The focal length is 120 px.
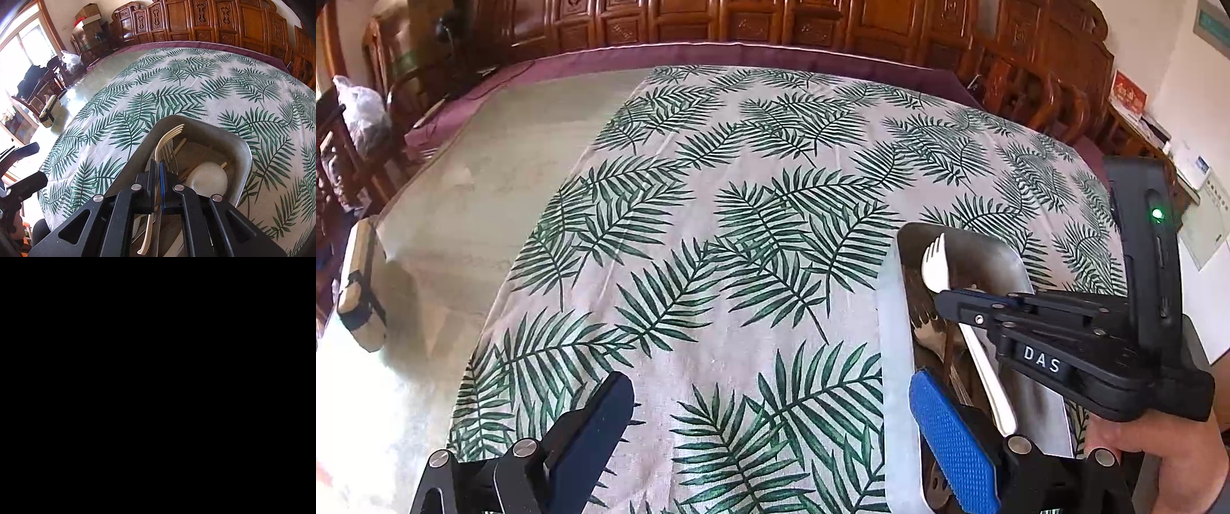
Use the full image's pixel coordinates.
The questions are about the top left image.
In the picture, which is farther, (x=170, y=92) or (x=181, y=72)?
(x=181, y=72)

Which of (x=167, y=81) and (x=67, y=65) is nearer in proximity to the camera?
(x=167, y=81)

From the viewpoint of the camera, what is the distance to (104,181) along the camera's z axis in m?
0.181

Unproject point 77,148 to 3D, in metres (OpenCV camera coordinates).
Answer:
(-0.190, 0.037, 0.245)

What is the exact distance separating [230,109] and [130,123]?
20.2 centimetres

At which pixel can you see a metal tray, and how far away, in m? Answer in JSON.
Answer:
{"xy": [240, 150], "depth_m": 0.114}

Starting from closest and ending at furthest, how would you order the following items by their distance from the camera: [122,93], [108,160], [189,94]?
1. [108,160]
2. [189,94]
3. [122,93]

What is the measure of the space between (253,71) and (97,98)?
0.507m

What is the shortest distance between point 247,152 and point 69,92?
0.777m

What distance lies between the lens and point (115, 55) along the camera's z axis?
675 mm

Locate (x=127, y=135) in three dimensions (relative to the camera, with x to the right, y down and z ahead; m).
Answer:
(-0.057, 0.004, 0.226)

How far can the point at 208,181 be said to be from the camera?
0.394 feet

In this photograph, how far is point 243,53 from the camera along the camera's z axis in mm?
551

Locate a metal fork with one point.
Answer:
[168,156]

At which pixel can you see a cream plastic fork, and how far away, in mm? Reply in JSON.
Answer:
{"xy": [170, 133], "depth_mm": 130}

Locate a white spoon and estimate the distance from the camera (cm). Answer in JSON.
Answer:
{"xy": [207, 181], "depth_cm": 12.0}

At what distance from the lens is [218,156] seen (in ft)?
0.507

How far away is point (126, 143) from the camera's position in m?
0.216

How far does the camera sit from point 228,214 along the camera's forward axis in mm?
52

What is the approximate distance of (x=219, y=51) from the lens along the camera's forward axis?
0.367 meters

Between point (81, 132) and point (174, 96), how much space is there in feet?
0.810
